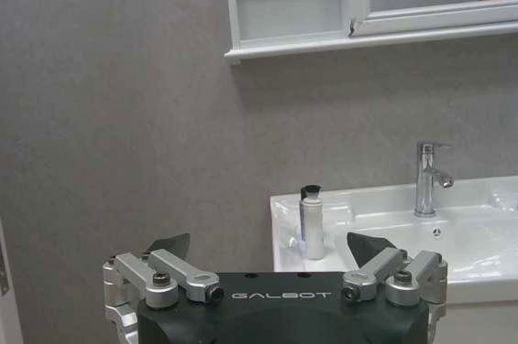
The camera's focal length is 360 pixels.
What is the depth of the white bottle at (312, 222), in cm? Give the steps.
Actual size ≈ 12.2 cm
Edges: (312, 196), (314, 259)
Size in the image = sqrt((314 - 312)^2 + (259 - 196)^2) = 63 px
Distance from the camera = focal length * actual size / size in the image = 360 * 12.2 / 63 = 69.7 cm
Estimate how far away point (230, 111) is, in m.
0.930
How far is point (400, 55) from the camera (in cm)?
89.7
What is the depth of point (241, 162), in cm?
94.8
